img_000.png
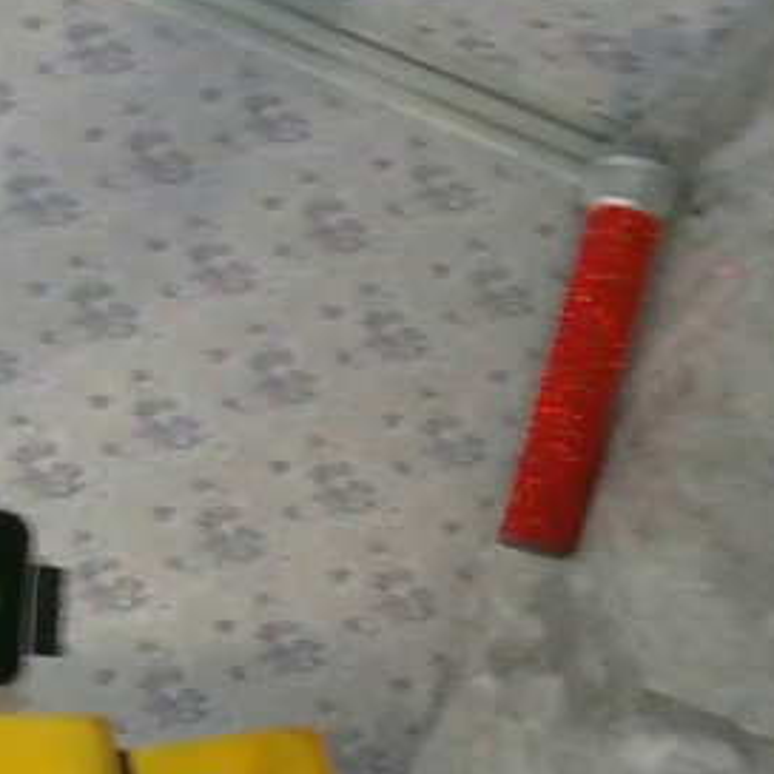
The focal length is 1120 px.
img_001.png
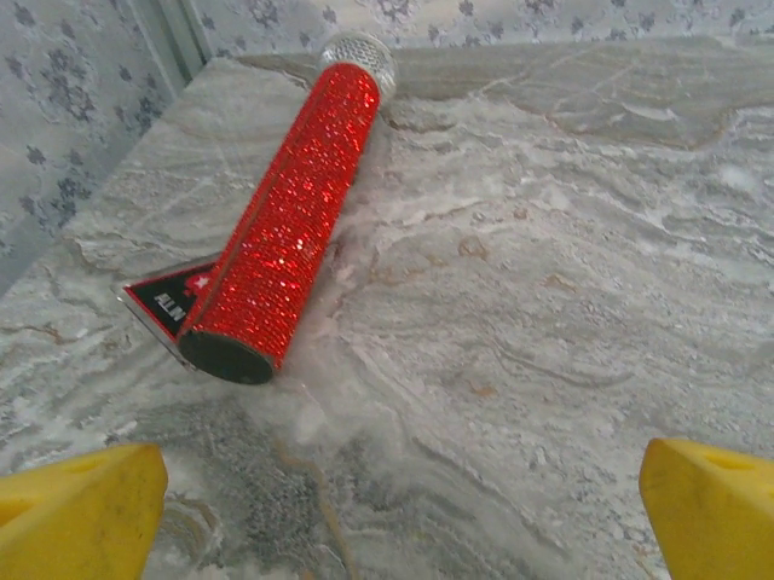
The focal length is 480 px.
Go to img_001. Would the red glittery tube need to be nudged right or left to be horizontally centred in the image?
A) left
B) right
B
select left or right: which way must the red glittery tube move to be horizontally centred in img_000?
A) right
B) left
B
